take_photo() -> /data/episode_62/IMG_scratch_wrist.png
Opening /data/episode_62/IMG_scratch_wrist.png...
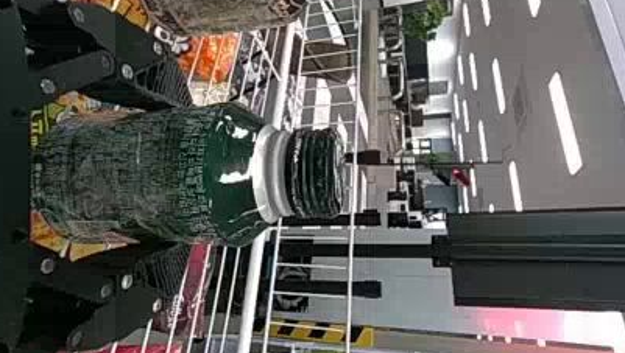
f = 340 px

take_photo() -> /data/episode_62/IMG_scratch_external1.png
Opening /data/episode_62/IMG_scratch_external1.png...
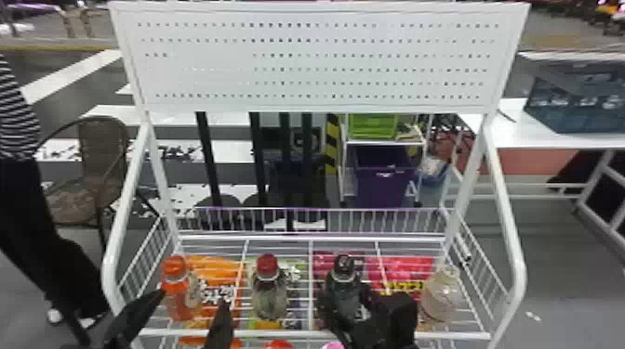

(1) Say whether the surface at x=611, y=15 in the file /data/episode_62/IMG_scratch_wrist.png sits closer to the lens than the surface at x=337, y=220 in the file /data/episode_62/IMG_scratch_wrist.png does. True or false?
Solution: true
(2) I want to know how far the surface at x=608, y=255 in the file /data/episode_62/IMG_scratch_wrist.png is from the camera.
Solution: 1080 millimeters
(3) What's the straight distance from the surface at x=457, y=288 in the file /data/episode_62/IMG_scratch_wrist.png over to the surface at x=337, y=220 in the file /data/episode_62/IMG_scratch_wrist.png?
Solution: 599 millimeters
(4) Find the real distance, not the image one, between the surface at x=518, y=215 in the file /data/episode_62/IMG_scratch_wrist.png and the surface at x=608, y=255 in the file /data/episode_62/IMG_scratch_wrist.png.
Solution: 276 millimeters
